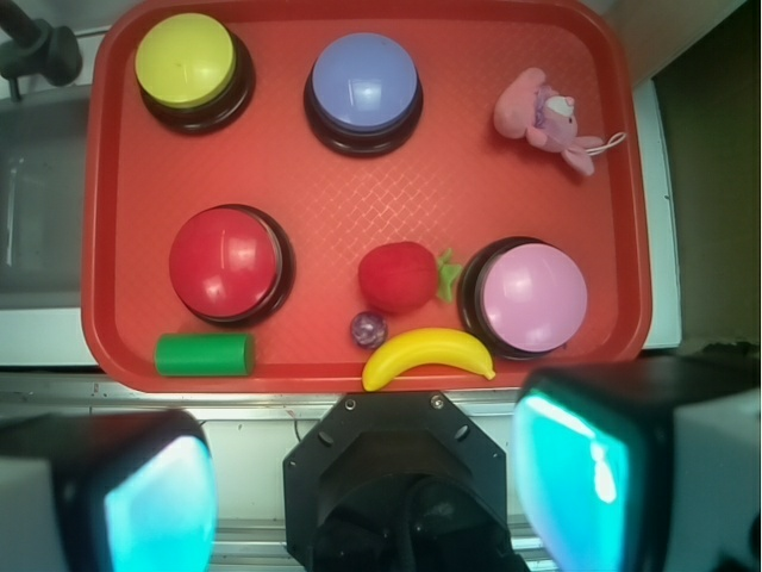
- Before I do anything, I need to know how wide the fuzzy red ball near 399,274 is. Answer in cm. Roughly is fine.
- 5 cm
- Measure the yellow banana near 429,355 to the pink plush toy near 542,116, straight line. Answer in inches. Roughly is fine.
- 7 in
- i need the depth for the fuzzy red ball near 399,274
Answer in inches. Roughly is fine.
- 10 in
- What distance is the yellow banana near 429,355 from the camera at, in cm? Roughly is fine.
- 25 cm
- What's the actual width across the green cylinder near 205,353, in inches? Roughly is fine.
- 1 in
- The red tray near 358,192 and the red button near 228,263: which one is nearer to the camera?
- The red button
